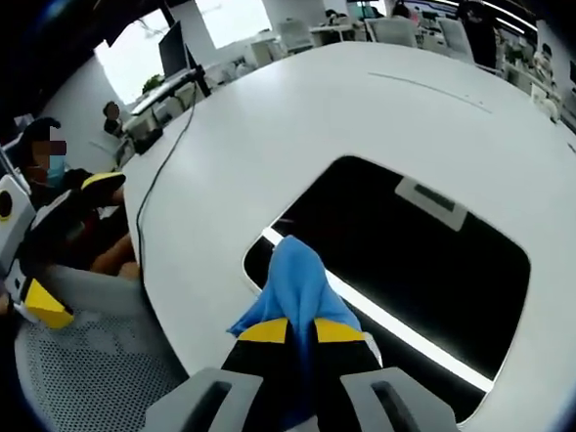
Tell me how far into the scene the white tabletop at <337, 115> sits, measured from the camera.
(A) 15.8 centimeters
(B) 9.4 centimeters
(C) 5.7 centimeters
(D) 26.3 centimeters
D
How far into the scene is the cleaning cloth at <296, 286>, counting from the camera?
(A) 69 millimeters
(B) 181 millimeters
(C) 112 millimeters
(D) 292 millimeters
C
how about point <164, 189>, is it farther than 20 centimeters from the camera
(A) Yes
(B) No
A
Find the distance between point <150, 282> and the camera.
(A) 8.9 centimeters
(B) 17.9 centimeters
B
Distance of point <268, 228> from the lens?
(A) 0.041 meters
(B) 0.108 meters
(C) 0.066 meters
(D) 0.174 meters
D
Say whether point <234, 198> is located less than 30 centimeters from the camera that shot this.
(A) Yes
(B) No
A
